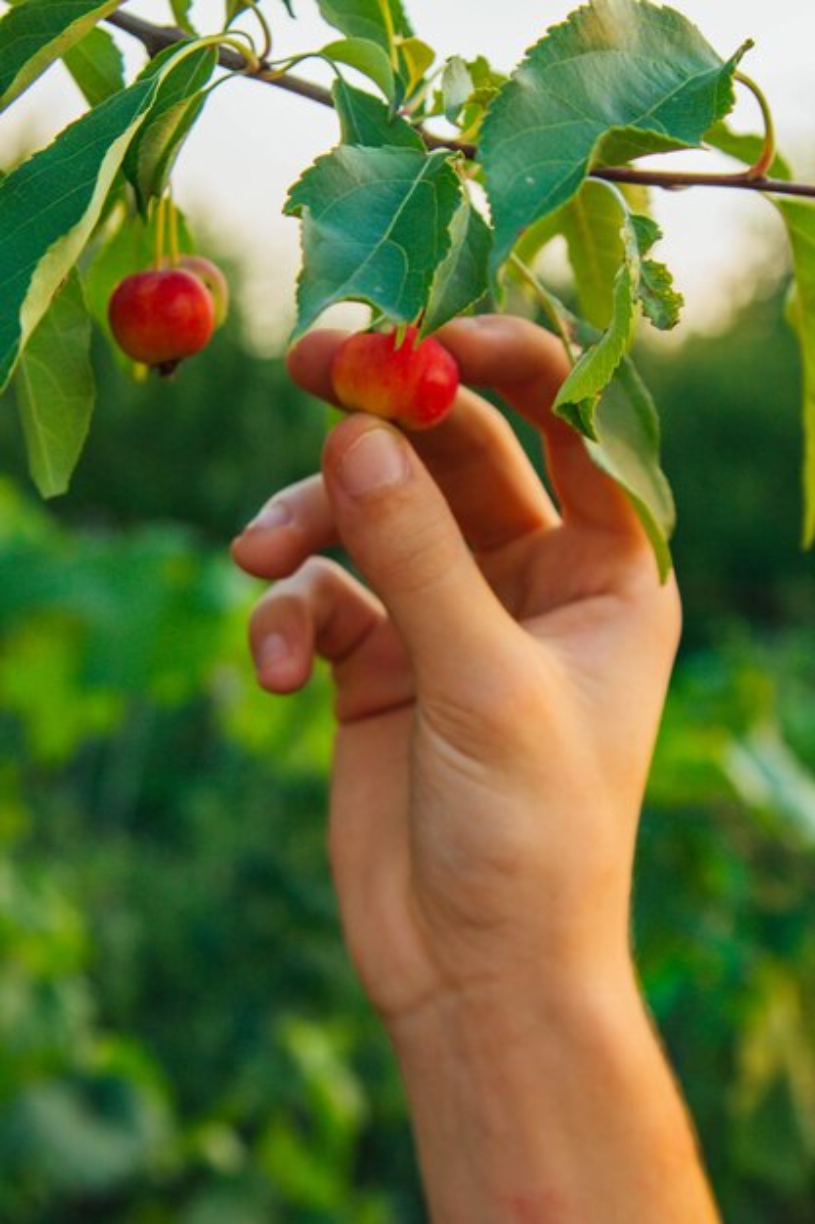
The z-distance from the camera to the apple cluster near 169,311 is 58.6 centimetres.
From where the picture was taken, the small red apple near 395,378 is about 58.2 centimetres away.
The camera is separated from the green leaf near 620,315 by 46.9 centimetres.
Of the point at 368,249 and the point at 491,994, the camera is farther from the point at 491,994.
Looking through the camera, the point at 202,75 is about 50.3 centimetres away.
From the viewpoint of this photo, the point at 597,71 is 47.5 centimetres away.
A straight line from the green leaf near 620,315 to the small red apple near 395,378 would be 12.1 centimetres long.
